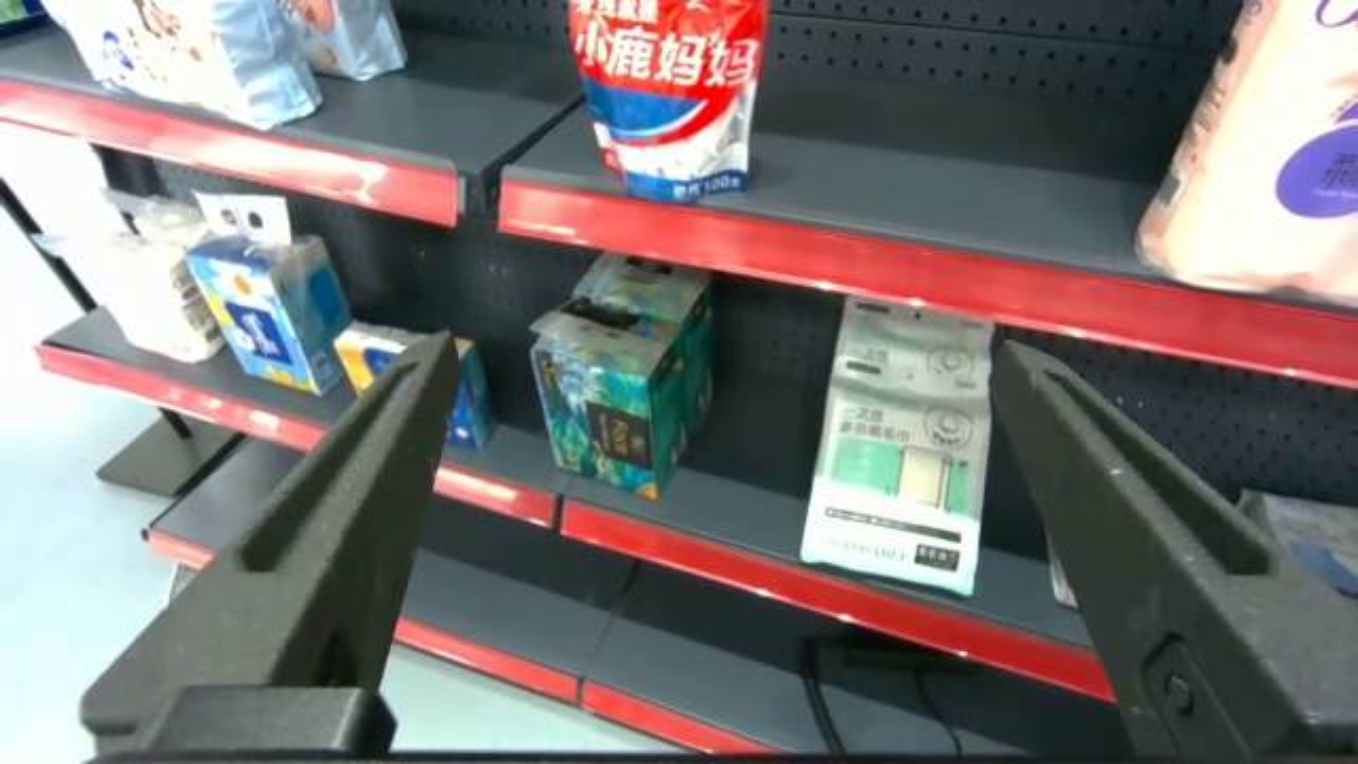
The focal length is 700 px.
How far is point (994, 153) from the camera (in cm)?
54.7
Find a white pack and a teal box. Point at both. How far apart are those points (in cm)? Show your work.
White pack: pixel (898, 487), depth ≈ 70.2 cm
Teal box: pixel (266, 283), depth ≈ 76.7 cm
Difference in the image plane ≈ 71.6 cm
Depth difference = 76.7 − 70.2 = 6.5 cm
Total distance = √(difference in the image plane² + depth difference²) = √(71.6² + 6.5²) = 71.9 cm
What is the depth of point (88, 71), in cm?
65.7
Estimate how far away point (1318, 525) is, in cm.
71.0
